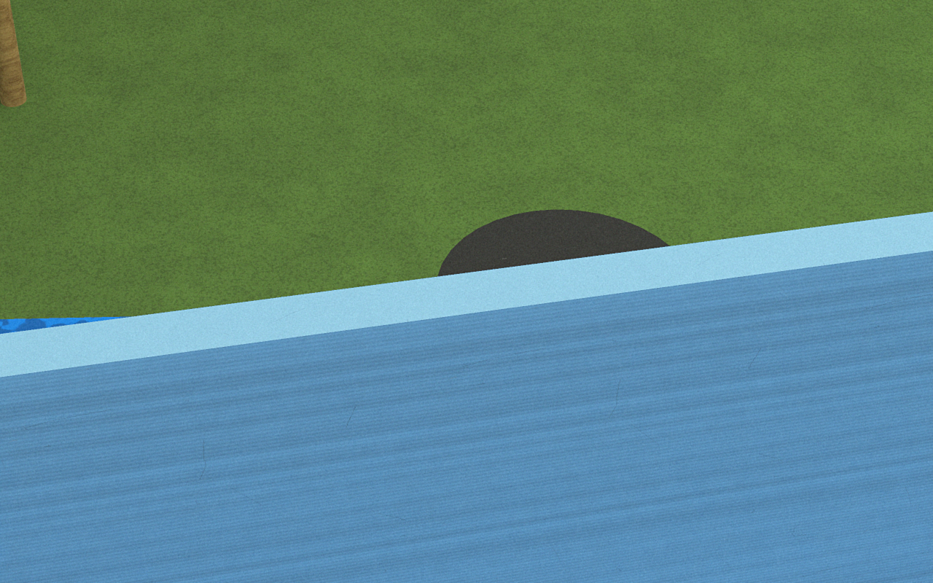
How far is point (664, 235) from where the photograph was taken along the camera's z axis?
5.657 feet

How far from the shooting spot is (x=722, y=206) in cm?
176.3

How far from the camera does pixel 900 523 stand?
0.264 m

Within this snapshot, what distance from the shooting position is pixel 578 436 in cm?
23.4

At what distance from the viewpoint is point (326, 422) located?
22.1cm

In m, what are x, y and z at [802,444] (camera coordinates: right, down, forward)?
(0.048, 0.022, 0.246)

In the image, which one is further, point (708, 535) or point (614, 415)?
point (708, 535)

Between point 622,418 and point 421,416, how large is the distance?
0.029 meters

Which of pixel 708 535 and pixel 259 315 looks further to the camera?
pixel 708 535

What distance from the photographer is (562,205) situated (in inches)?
69.19

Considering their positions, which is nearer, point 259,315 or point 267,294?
point 259,315

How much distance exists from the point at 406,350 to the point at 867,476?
0.080 meters

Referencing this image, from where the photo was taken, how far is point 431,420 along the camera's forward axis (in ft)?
0.739

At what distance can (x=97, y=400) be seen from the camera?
0.209m

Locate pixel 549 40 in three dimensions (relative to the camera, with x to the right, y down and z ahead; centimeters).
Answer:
(9.7, -29.3, 199.6)

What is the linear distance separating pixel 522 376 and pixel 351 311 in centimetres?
2.5

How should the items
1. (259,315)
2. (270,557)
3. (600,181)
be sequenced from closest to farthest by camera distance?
(259,315), (270,557), (600,181)

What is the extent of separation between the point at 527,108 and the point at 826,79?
1.149ft

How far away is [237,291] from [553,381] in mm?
1436

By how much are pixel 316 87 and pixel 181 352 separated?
1.724 m

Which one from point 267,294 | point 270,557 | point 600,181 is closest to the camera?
point 270,557

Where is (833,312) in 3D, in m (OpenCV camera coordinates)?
(0.049, 0.003, 0.230)

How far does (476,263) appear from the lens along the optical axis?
301 millimetres
